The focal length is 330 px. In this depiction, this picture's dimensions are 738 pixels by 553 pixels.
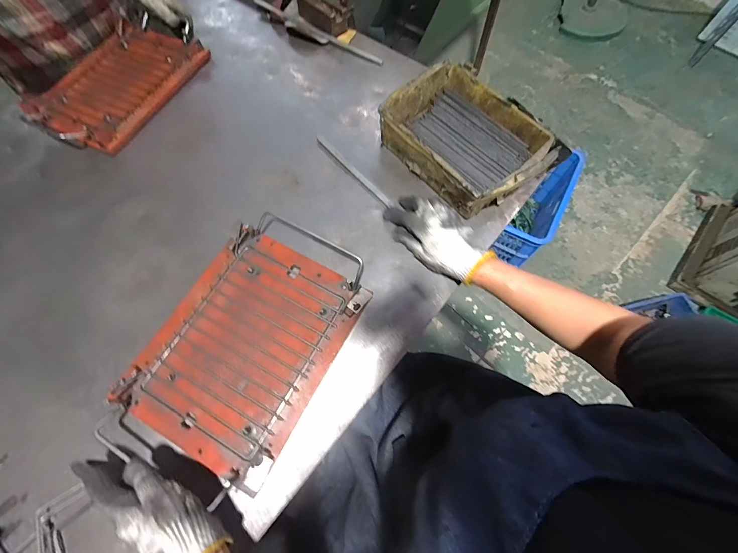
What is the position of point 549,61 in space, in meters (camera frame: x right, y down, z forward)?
(0.907, -1.078, 1.644)

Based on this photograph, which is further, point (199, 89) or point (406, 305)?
point (199, 89)

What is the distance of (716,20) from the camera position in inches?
70.17

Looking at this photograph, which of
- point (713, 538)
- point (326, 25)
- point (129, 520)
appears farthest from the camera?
point (326, 25)

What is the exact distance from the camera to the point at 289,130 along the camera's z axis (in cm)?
62.7

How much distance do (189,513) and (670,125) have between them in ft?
6.936

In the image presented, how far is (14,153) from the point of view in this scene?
62.0cm

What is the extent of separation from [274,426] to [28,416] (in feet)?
1.103

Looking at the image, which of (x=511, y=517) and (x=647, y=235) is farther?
(x=647, y=235)

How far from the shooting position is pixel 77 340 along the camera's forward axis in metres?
0.478

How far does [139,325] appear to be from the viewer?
1.601 ft

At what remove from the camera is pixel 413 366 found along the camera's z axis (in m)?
0.594

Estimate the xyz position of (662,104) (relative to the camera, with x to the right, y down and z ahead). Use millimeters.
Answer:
(1366, -803, 1523)

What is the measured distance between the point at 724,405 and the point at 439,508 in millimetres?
212

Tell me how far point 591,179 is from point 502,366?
91.6 cm

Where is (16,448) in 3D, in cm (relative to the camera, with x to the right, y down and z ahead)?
(-46.3, 22.6, 43.0)

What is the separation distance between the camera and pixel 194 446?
423mm

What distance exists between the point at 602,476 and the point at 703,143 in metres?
1.936

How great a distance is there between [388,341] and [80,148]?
68.0cm

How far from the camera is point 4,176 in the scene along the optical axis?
60.7 cm

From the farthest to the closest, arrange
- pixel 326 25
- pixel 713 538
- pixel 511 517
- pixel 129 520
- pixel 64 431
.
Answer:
pixel 326 25, pixel 64 431, pixel 129 520, pixel 511 517, pixel 713 538

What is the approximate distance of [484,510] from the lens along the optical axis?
9.67 inches
